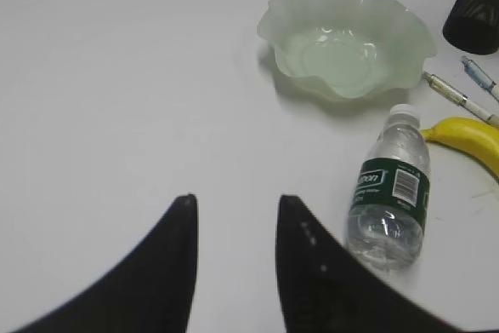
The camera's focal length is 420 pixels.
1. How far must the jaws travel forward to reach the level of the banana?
12.0 in
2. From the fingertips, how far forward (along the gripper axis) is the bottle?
7.6 in
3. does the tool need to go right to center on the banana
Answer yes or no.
Yes
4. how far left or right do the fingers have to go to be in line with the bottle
Right by 5.0 in
